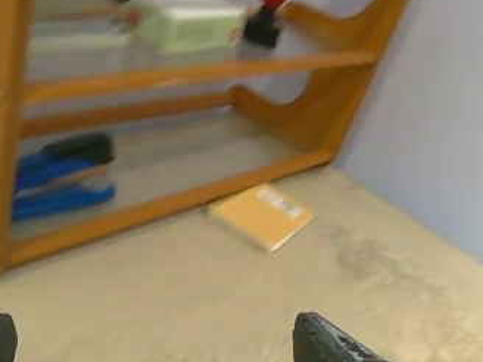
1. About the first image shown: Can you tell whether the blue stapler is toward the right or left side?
left
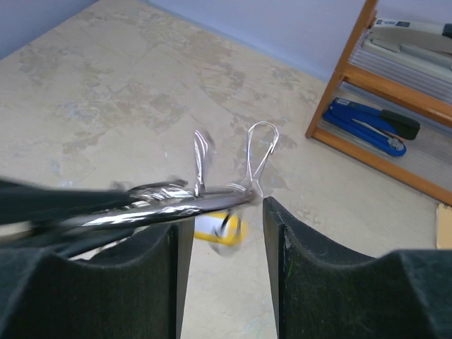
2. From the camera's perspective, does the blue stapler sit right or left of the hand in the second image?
right
